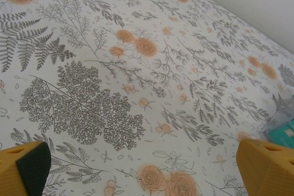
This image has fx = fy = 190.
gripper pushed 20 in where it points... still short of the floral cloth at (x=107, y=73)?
No.

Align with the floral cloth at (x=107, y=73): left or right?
left

